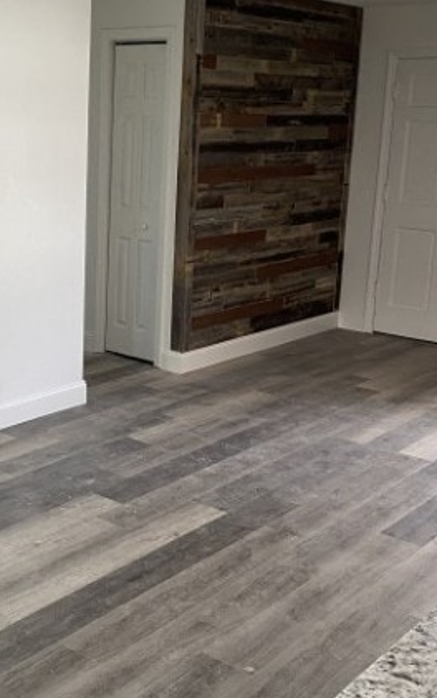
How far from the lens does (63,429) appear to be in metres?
4.73

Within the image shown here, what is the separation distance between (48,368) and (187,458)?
988 millimetres

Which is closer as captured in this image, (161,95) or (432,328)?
(161,95)

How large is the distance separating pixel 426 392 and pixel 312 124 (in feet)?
6.73

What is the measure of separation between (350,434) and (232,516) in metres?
1.24

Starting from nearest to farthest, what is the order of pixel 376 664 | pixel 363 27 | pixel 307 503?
pixel 376 664
pixel 307 503
pixel 363 27

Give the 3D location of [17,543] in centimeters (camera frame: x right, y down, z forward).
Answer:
(-75, 72, 350)

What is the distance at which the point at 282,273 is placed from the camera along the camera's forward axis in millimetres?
6473

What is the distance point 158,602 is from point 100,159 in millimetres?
3476

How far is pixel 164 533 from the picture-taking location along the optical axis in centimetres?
366

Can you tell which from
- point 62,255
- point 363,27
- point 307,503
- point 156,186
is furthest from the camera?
point 363,27

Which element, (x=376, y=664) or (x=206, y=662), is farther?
(x=206, y=662)

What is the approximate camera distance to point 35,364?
4.83m

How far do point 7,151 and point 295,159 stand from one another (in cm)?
251

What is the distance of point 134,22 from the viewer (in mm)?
5518

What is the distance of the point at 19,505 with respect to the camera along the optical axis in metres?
3.82

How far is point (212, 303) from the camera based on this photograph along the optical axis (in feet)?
19.3

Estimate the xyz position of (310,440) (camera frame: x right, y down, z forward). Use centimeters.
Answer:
(46, 46, 476)

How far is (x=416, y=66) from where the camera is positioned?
21.7ft

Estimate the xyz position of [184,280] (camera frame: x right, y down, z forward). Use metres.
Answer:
(-0.21, -0.42, 5.65)

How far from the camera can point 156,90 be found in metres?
5.61

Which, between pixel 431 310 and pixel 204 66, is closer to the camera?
pixel 204 66

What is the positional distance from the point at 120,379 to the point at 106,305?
0.76m
